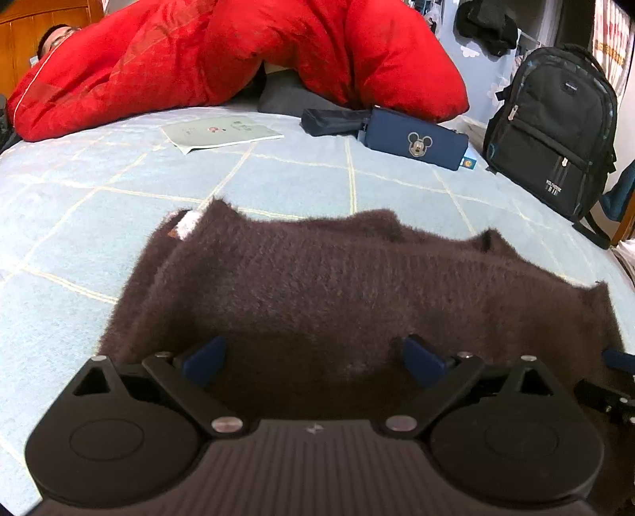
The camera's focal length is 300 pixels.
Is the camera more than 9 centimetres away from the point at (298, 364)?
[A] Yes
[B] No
[A]

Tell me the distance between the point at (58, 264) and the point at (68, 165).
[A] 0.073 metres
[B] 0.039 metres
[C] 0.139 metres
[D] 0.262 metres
[D]

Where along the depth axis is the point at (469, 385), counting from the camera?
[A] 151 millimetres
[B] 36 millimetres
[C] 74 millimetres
[C]

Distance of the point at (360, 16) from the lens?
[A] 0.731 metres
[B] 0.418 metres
[B]

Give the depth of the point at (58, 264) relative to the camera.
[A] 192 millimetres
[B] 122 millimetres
[A]

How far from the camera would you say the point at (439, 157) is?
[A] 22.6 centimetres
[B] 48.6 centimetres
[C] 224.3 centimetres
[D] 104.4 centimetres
[B]

